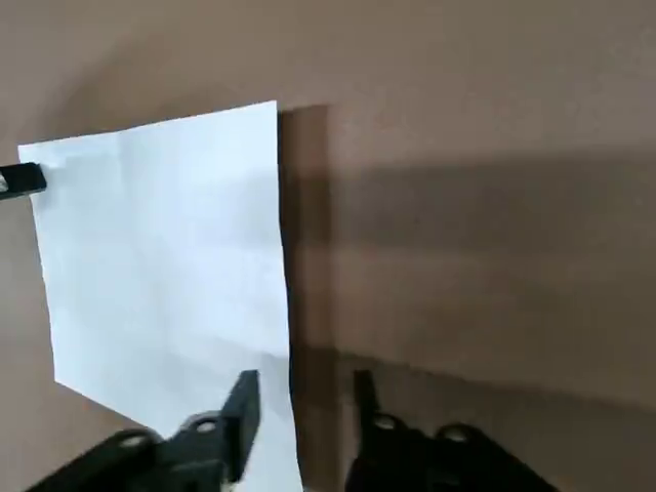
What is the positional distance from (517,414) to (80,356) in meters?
0.337

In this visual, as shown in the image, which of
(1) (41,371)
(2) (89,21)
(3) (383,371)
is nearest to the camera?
(3) (383,371)

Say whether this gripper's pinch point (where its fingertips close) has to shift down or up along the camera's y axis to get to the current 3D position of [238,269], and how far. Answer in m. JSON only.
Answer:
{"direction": "up", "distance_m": 0.044}

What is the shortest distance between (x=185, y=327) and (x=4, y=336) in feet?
1.189

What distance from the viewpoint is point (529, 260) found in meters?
0.125

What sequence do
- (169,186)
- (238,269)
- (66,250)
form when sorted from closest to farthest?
(238,269) → (169,186) → (66,250)

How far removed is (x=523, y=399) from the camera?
13.3 cm

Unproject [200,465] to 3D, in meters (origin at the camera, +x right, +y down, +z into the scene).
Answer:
(-0.028, 0.047, 0.085)

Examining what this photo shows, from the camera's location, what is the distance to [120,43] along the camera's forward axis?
0.226 meters

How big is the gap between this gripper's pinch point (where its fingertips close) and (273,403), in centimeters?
5.0

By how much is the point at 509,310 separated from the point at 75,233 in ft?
0.988

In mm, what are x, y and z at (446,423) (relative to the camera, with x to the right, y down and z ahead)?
(45, 67, 151)

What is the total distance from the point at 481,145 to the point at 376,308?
0.073m

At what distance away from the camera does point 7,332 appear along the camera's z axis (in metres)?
0.439

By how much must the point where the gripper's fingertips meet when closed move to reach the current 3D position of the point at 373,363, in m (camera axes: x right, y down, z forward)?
(0.027, -0.006, 0.010)

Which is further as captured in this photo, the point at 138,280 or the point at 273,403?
the point at 138,280

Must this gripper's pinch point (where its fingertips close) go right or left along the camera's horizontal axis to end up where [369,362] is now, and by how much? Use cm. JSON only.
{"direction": "right", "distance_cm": 2.5}

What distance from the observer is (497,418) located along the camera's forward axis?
13.9 cm

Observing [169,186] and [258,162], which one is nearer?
[258,162]

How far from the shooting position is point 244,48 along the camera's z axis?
0.574 feet

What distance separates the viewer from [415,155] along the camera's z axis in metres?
0.140

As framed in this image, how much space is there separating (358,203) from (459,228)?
0.041 meters

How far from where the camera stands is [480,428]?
0.144 meters

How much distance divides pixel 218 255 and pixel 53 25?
20.8 cm

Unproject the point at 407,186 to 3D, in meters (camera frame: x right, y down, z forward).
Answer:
(0.028, -0.022, 0.144)

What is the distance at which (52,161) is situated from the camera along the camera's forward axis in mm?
295

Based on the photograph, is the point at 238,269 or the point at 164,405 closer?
the point at 238,269
